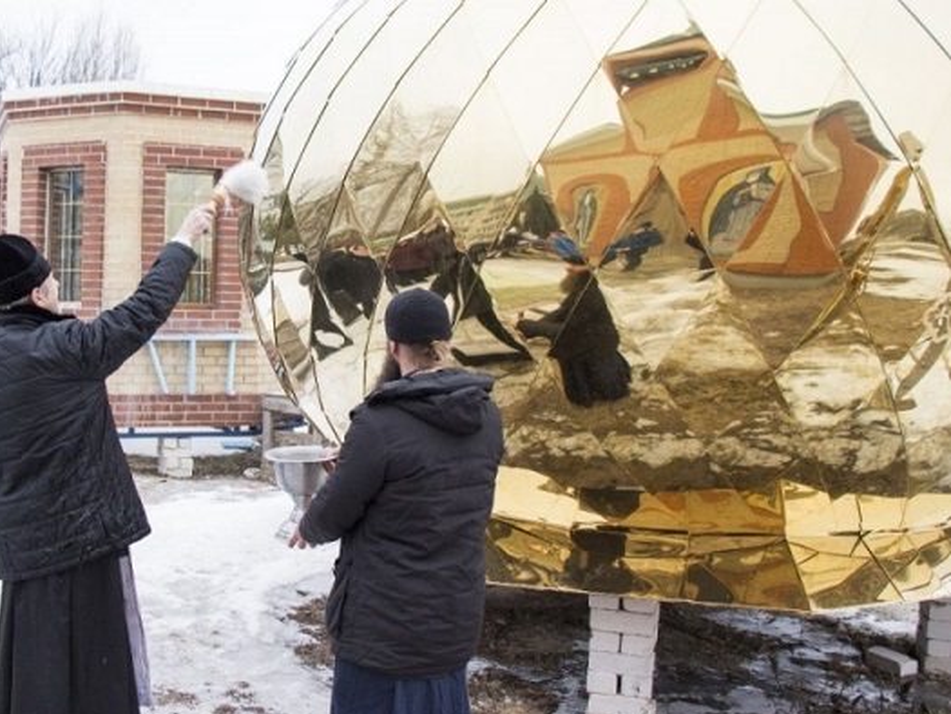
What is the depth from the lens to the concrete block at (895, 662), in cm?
532.0
